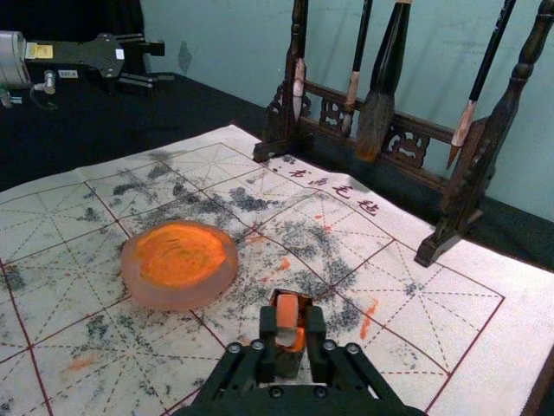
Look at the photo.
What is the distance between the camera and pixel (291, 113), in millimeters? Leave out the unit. 439
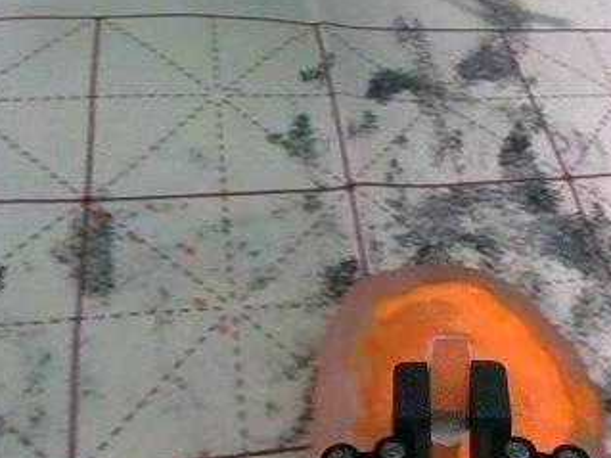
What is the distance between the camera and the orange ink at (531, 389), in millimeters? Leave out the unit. 244
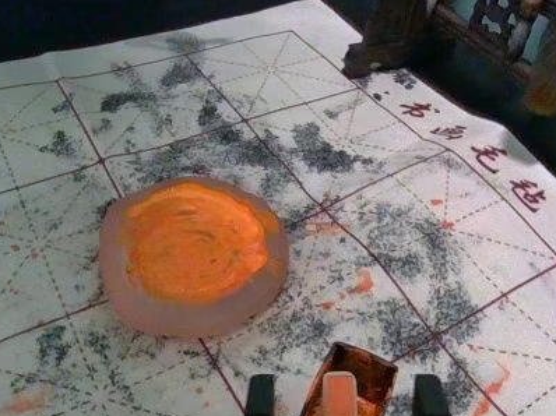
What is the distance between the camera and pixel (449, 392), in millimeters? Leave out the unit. 242
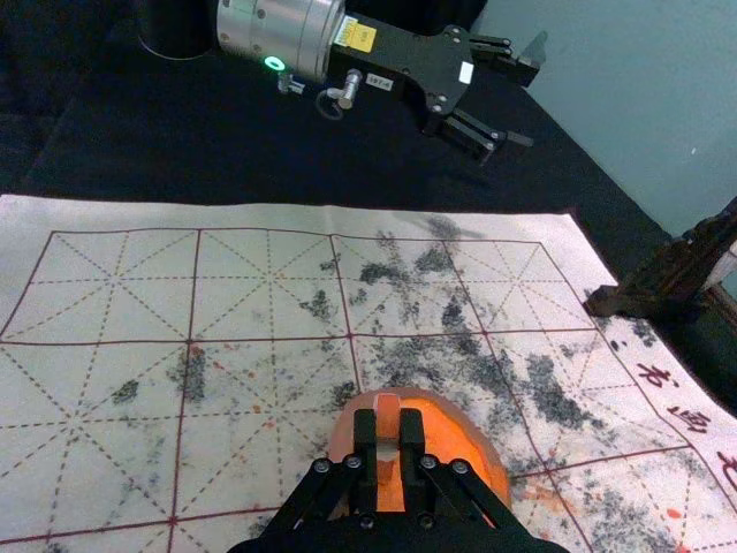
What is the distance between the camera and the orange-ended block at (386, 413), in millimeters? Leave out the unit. 154
